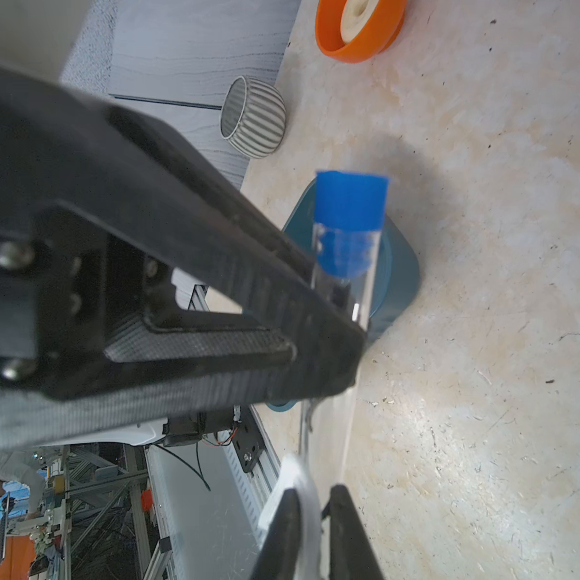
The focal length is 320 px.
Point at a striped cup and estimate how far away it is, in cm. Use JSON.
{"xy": [253, 117], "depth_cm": 45.2}
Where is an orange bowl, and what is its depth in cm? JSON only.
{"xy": [378, 33], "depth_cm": 31.8}
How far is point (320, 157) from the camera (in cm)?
43.7
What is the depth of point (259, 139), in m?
0.473
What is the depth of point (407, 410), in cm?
31.9
